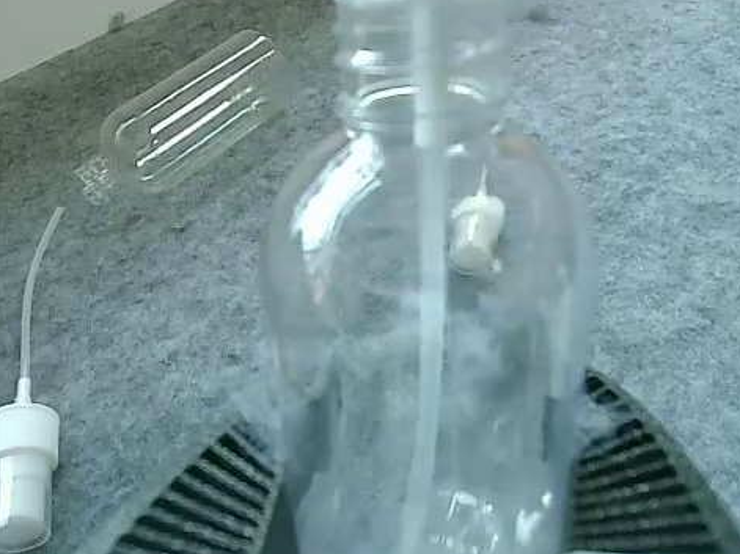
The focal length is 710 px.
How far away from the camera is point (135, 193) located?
0.339 meters

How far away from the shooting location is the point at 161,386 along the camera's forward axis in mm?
253

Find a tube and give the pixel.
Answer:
(424, 366)

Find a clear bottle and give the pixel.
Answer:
[421,255]

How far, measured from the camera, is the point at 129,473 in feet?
0.754

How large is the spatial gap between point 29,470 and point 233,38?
0.303 m

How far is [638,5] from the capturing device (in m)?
0.386

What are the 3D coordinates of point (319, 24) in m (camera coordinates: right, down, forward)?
(-0.031, -0.156, 0.435)

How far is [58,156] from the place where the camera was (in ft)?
1.230

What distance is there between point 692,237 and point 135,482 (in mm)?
211

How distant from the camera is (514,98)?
344mm

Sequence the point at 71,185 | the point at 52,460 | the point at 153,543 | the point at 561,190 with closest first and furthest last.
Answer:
the point at 153,543, the point at 52,460, the point at 561,190, the point at 71,185

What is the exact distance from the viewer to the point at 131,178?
350 millimetres

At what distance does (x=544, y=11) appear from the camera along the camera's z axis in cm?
39.8

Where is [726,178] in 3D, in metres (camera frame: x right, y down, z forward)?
(0.141, -0.039, 0.280)

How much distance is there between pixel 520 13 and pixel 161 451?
1.013 feet

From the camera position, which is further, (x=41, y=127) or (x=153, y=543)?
(x=41, y=127)

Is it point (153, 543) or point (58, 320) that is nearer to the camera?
point (153, 543)

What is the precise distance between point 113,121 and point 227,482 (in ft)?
1.104
